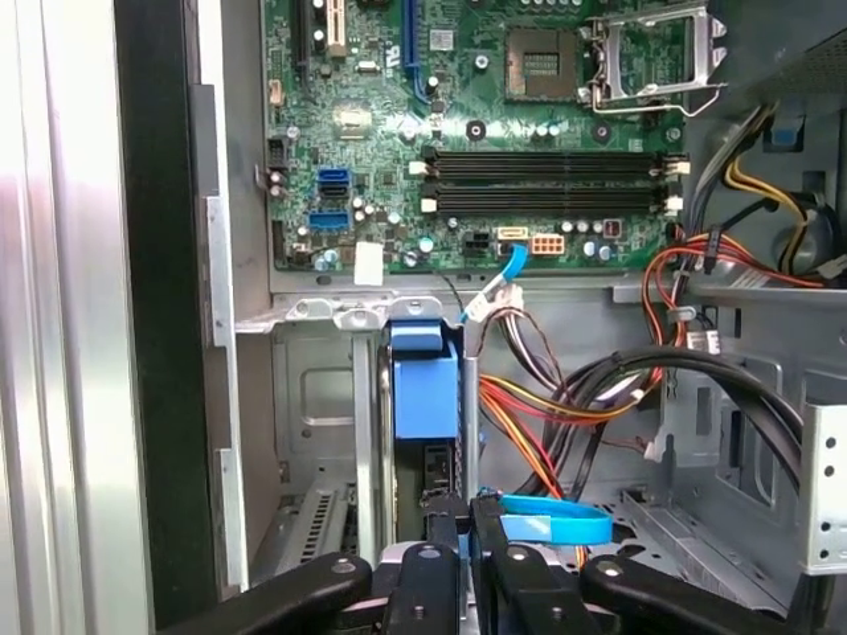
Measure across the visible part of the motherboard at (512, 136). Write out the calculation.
Physical size ≈ 24.4 cm
Edge pixels: (267, 136), (682, 136)
Size in the image = 682 - 267 = 415 px
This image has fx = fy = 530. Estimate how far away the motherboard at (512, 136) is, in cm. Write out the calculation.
Depth = focal length × physical size / size in the image = 530 × 24.4 / 415 = 31.2 cm
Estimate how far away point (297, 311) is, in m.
0.17
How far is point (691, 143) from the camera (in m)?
0.33
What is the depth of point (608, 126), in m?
0.31
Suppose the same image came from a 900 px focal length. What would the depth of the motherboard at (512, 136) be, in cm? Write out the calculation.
Depth = focal length × physical size / size in the image = 900 × 24.4 / 415 = 52.9 cm
